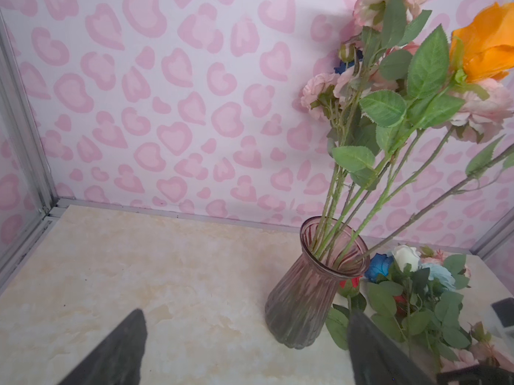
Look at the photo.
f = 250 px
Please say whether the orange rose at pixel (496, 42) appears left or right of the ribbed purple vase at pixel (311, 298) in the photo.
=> right
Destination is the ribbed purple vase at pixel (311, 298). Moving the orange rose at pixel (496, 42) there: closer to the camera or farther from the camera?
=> farther
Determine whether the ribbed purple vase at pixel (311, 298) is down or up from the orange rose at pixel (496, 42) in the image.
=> down
